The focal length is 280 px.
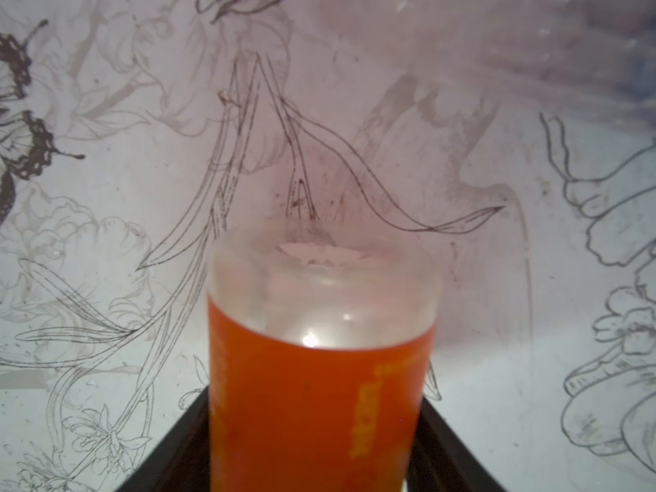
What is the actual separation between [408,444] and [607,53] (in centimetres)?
11.5

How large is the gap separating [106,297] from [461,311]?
15.0 centimetres

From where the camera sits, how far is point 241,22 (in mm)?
89

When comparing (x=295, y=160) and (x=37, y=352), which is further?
(x=37, y=352)

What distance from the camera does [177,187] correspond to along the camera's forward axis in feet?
0.341

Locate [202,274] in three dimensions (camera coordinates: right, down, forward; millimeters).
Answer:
(-53, 11, 112)

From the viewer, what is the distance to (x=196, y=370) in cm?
12.3

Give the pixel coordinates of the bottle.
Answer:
(321, 362)

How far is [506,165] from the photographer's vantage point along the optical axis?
92mm

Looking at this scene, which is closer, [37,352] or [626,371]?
[626,371]

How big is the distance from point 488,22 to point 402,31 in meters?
0.024

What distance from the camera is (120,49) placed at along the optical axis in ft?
0.309

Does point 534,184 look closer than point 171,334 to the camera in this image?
Yes

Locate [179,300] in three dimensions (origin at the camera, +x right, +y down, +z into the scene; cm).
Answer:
(-6.5, 2.2, 11.6)

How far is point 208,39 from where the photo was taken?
91mm

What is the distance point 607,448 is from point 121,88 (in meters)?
0.219

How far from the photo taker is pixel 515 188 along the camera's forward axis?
9.4cm

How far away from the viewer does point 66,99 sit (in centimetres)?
10.0
